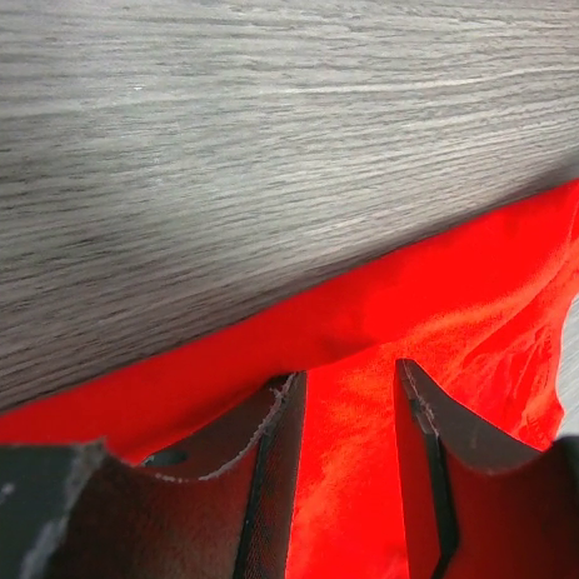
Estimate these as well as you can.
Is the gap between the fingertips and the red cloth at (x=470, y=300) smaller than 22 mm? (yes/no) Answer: no
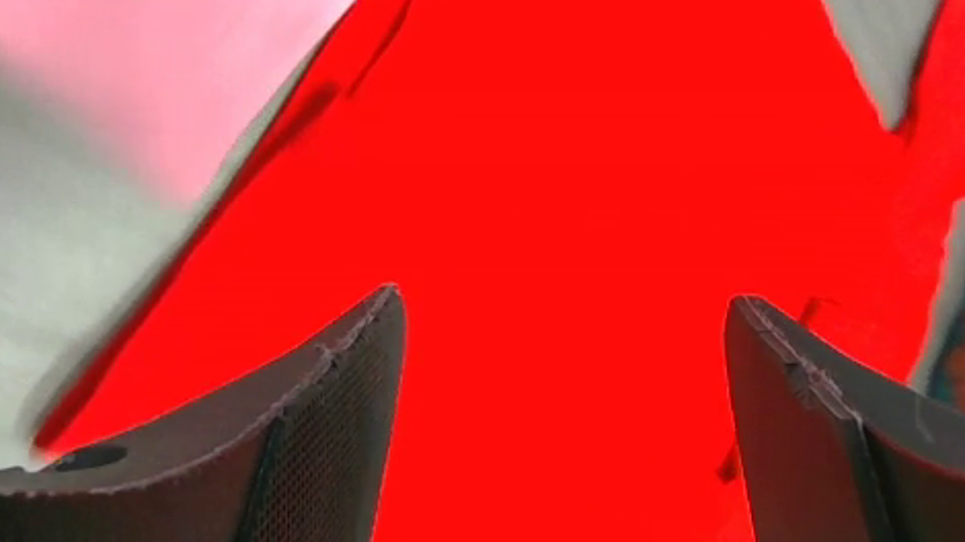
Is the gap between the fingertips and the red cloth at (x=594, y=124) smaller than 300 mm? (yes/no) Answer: yes
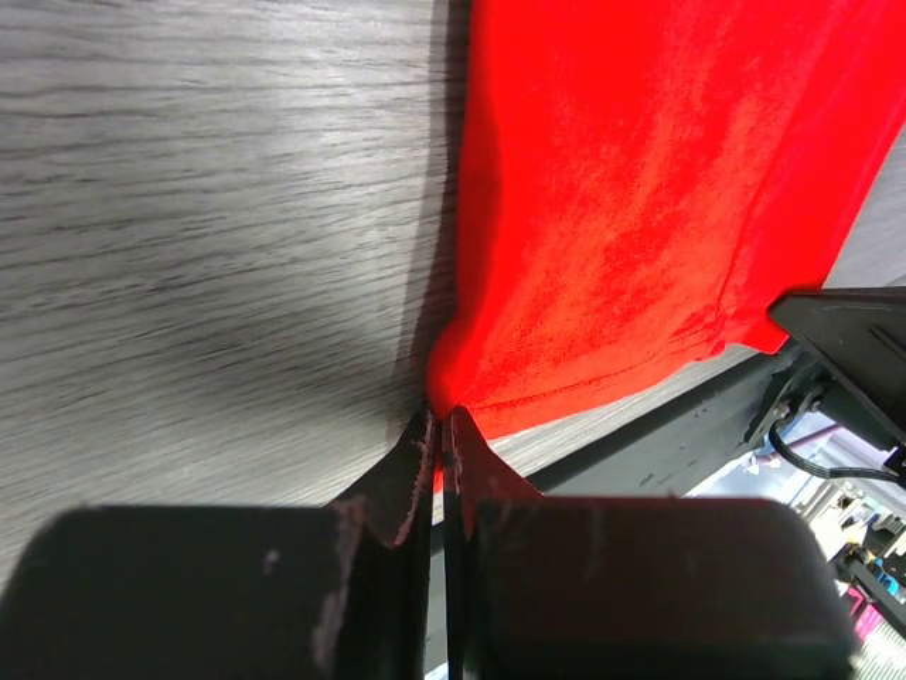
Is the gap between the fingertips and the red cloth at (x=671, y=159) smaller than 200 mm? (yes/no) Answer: yes
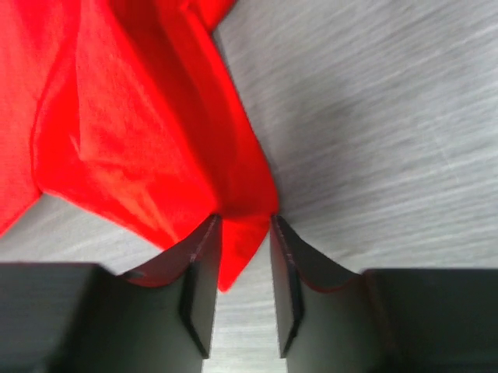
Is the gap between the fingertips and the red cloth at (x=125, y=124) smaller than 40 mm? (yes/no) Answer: no
